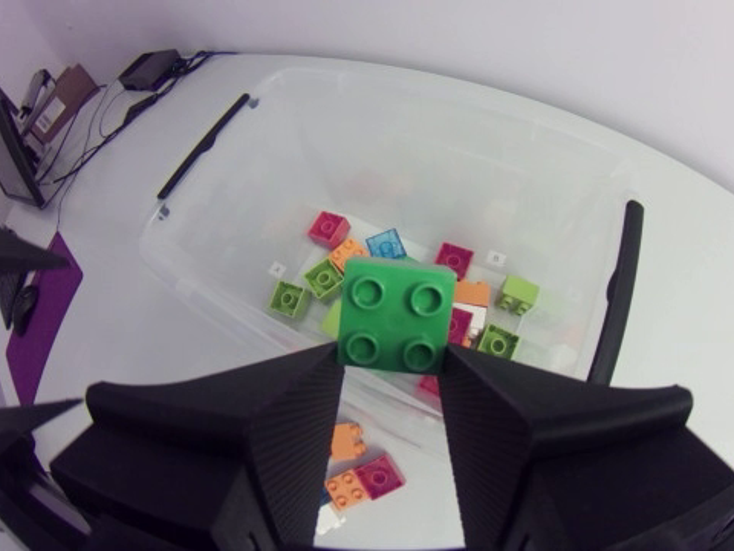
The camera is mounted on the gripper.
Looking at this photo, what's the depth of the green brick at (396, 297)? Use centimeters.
Approx. 9.1 centimeters.
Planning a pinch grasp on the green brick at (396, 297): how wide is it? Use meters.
Approx. 0.029 meters.
